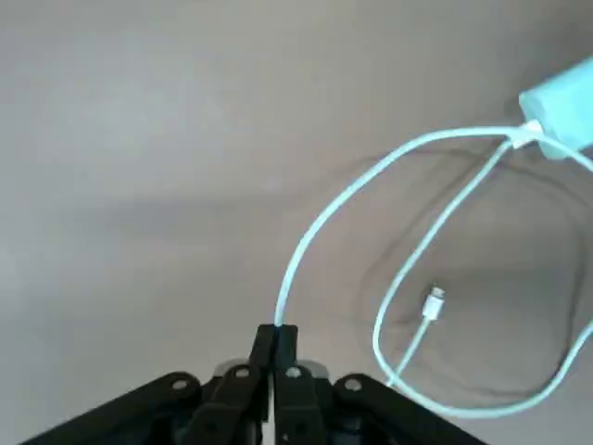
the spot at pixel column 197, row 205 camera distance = 27.7 centimeters
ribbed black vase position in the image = Not in the image
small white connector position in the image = column 434, row 303
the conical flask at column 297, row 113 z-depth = Not in the image
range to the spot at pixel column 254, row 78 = 24.6 centimeters
